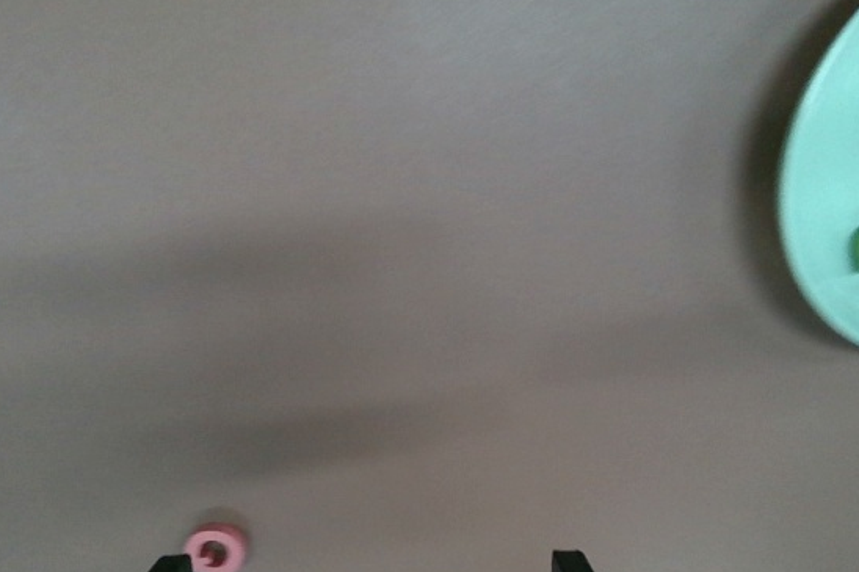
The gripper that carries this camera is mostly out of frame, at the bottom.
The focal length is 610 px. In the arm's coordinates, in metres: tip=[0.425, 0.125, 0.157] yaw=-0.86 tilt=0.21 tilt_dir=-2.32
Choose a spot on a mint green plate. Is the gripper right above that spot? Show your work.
Mint green plate: pixel (845, 160)
Spot straight below the gripper: (381, 359)
Error right in the picture ≈ 0.225 m
Error up in the picture ≈ 0.098 m
Picture right, in the arm's axes = (cos(yaw), sin(yaw)) = (cos(-0.86), sin(-0.86)) = (0.652, -0.758)
Picture up, in the arm's axes = (-sin(yaw), cos(yaw)) = (0.758, 0.652)
Move = error right × picture right + error up × picture up = 0.225 × (0.652, -0.758) + 0.098 × (0.758, 0.652) = (0.221, -0.107) m
Target = tip + move = (0.425, 0.125) + (0.221, -0.107) = (0.646, 0.018) m
Length of the move = √(0.221² + (-0.107)²) = 0.246 m
Lined up (within 0.02 m)? 0.246 ≥ 0.02, so no
